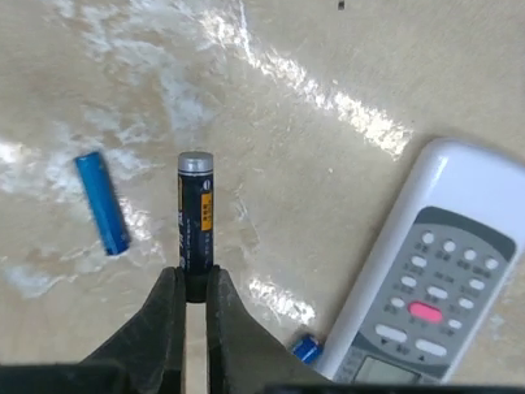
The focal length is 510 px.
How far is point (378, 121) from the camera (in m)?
0.21
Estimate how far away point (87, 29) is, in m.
0.20
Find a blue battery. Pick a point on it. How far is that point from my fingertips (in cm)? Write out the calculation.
Where the fingertips would meet: pixel (197, 278), depth ≈ 14.9 cm
Blue battery: pixel (92, 169), depth ≈ 20.3 cm
Forward = object depth − fingertip depth = 20.3 − 14.9 = 5.4 cm
Right of the fingertips ≈ -4.2 cm
Down from the fingertips ≈ -3.7 cm
Distance = √(forward² + right² + down²) = √(5.4² + (-4.2)² + (-3.7)²) = 7.8 cm
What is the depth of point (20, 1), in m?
0.20
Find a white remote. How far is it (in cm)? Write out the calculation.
Location: (465, 216)
Edges: (374, 246), (490, 305)
Size in pixels = √((490 − 374)² + (305 − 246)²) = 130 px
Physical size ≈ 5.4 cm
Depth = focal length × physical size ÷ size in pixels = 510 × 5.4 ÷ 130 = 21.2 cm
